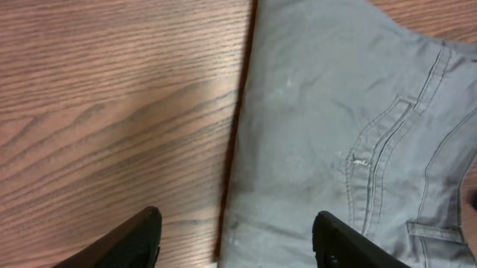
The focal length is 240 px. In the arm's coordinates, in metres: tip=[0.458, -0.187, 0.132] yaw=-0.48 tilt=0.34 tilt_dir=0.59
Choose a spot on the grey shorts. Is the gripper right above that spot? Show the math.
Grey shorts: pixel (356, 144)
Going straight down, the gripper lands at: (214, 147)
Gap right in the image ≈ 0.148 m
Gap up in the image ≈ -0.001 m
Image right, in the arm's axes = (cos(yaw), sin(yaw)) = (cos(-0.48), sin(-0.48)) = (0.887, -0.462)
Image up, in the arm's axes = (-sin(yaw), cos(yaw)) = (0.462, 0.887)
Move = gap right × image right + gap up × image up = 0.148 × (0.887, -0.462) + (-0.001) × (0.462, 0.887) = (0.131, -0.069) m
New position = tip + move = (0.458, -0.187) + (0.131, -0.069) = (0.589, -0.256) m
Distance to move = √(0.131² + (-0.069)²) = 0.148 m
Lined up (within 0.02 m)? 0.148 ≥ 0.02, so no
